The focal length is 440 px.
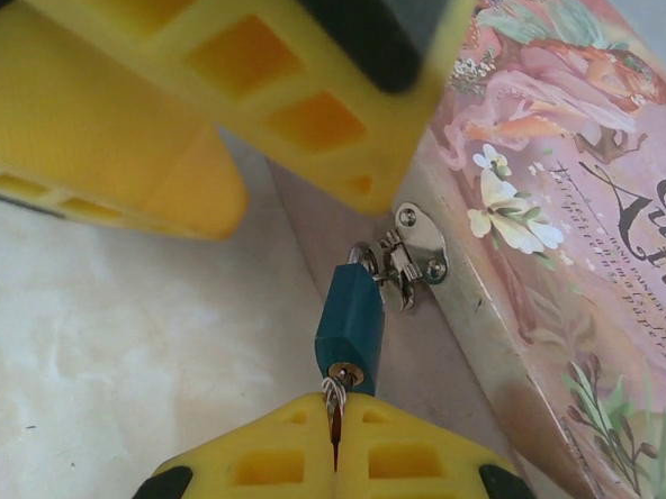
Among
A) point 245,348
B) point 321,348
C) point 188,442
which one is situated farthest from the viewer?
point 245,348

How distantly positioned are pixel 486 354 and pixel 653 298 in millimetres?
63

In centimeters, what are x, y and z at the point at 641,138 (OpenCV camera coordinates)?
(12.1, -4.3, 17.3)

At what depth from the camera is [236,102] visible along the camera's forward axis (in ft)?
0.146

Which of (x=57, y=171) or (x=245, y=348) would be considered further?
(x=245, y=348)

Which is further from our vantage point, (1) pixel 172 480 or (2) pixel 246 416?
(2) pixel 246 416

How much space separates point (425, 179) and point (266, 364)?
0.091m

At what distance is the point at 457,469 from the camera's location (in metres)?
0.063

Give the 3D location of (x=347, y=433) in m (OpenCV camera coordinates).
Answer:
(0.002, 0.031, 0.073)

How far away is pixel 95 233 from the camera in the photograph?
6.42 inches

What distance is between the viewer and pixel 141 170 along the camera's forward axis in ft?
0.269

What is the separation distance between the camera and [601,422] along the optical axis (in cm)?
9.8

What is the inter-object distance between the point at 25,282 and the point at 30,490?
0.065 meters

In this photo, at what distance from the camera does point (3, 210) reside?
0.155 meters

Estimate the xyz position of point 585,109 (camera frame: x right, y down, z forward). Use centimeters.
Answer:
(9.6, -5.3, 16.8)

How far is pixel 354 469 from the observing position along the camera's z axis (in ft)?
0.208

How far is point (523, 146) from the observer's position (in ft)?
0.466

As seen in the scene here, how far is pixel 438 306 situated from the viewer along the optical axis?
0.114 m

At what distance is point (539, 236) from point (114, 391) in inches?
5.44

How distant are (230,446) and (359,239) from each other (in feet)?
0.285

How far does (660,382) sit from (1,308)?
193 mm

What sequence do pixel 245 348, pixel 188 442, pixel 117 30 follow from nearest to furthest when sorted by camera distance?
pixel 117 30 → pixel 188 442 → pixel 245 348

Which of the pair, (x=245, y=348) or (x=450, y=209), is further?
(x=245, y=348)
